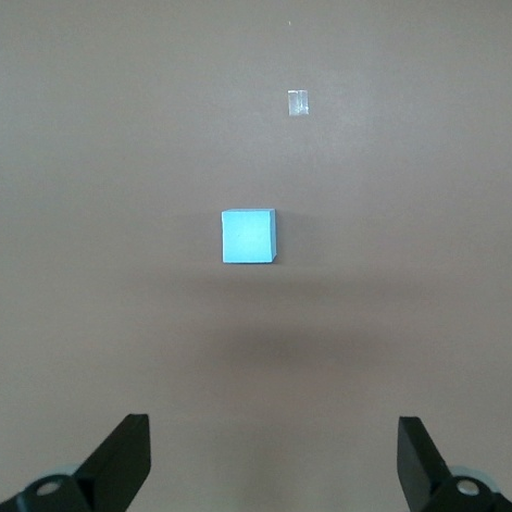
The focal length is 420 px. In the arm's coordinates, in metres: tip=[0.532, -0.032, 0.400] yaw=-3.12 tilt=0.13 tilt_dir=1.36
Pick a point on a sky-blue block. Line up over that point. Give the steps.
Sky-blue block: at (248, 236)
Going straight down, the gripper lands at: (303, 246)
Gap right in the image ≈ -0.064 m
Gap up in the image ≈ 0.023 m
Image right, in the arm's axes = (cos(yaw), sin(yaw)) = (cos(-3.12), sin(-3.12)) = (-1.000, -0.022)
Image up, in the arm's axes = (-sin(yaw), cos(yaw)) = (0.022, -1.000)
Move = gap right · image right + gap up · image up = -0.064 · (-1.000, -0.022) + 0.023 · (0.022, -1.000) = (0.065, -0.022) m
New position = tip + move = (0.532, -0.032) + (0.065, -0.022) = (0.597, -0.054) m
Length of the move = √(0.065² + (-0.022)²) = 0.069 m
Lined up before the move (within 0.02 m)? 0.069 ≥ 0.02, so no
